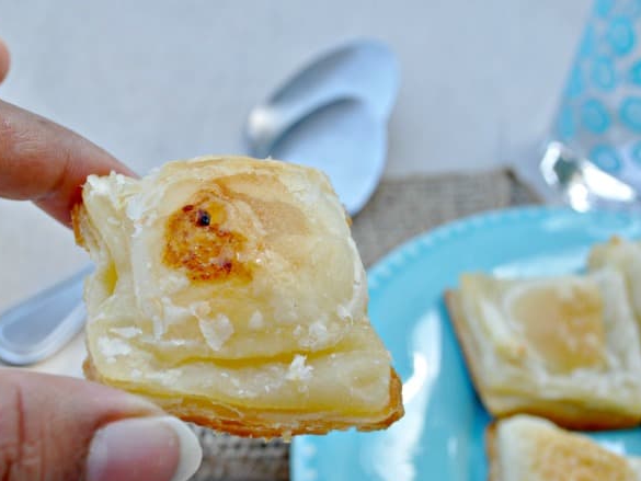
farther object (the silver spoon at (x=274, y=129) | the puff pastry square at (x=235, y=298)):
the silver spoon
